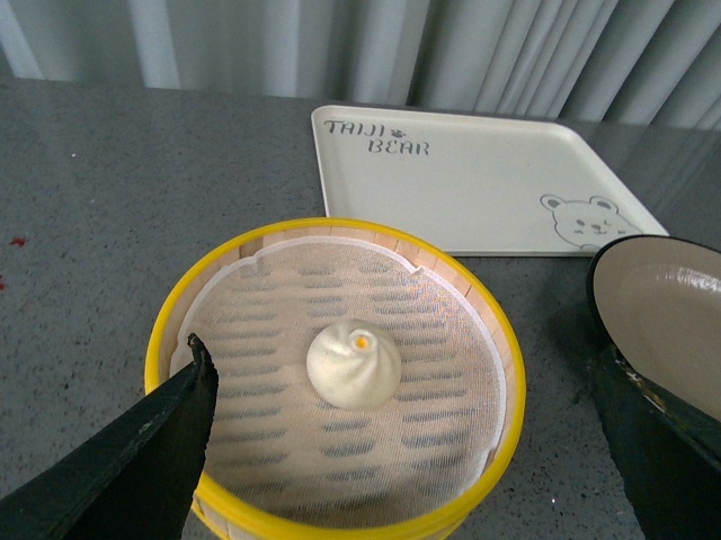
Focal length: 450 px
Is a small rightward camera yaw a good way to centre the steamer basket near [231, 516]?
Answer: no
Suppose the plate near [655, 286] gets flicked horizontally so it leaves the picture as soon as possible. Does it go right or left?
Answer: right
